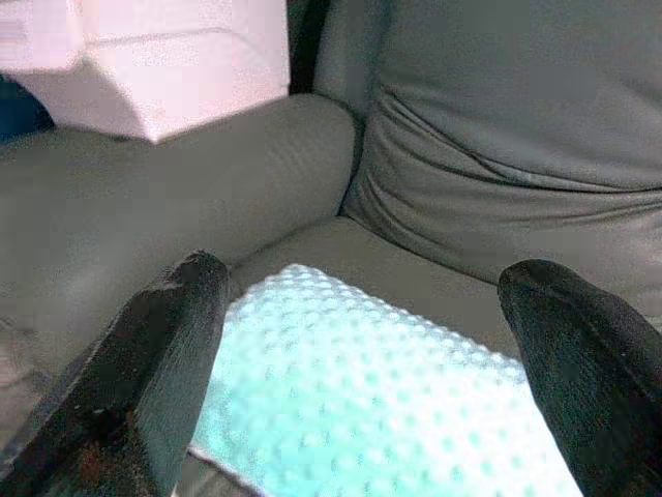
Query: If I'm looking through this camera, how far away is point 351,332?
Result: 0.364 meters
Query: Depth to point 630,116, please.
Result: 0.464 meters
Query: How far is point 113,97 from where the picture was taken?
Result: 0.539 meters
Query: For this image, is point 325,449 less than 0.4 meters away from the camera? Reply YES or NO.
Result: YES
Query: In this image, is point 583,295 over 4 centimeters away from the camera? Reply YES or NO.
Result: YES
